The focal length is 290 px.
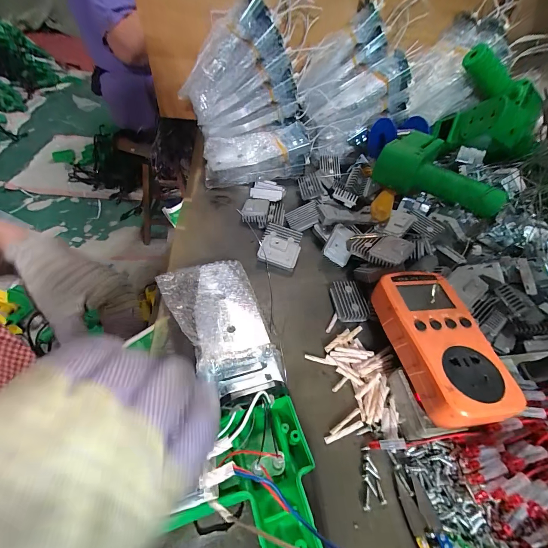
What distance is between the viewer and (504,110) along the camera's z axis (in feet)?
1.17

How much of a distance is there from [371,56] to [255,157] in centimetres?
27.7

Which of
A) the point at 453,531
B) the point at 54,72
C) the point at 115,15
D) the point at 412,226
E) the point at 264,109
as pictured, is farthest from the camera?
the point at 54,72

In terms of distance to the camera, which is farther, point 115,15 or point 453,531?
point 115,15

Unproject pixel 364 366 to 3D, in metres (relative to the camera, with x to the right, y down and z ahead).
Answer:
(0.084, 0.086, 0.264)

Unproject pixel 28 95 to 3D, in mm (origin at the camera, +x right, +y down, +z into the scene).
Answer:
(-1601, -1166, 1873)

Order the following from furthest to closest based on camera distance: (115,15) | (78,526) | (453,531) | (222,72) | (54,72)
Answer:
(54,72), (115,15), (222,72), (453,531), (78,526)

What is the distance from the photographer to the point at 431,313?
0.24m

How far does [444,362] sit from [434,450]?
2.94 inches

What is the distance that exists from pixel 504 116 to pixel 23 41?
275.3 centimetres

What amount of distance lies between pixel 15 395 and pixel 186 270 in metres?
0.20

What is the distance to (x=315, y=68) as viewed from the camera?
0.49 m

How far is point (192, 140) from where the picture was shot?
741 millimetres

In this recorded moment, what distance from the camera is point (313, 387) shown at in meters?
0.26

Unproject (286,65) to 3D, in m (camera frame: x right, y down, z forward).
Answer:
(0.018, -0.308, 0.424)

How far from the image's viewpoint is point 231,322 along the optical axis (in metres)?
0.26

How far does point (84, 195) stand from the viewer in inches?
59.02

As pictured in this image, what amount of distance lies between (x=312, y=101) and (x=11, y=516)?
22.61 inches

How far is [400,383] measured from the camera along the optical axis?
0.784 feet

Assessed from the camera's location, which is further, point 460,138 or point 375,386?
point 460,138

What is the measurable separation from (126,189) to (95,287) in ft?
5.09

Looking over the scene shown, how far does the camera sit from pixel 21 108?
5.703 feet

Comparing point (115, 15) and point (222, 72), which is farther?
point (115, 15)
